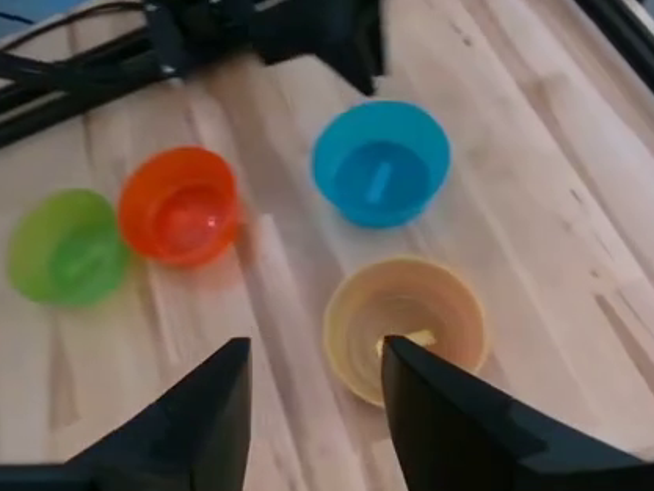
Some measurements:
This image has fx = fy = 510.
1. Which side, right or left, should the arm veer to avoid clipping the orange bowl near (179, 204)?
right
2. A vertical line starts at the photo's centre and slides sideways. To reach a side edge without ever crossing the green bowl near (68, 253), which way should it slide, right or left?
right
3. If the frame stays fixed, which way must the picture move to put the green bowl near (68, 253) in the centre, right or left?
right
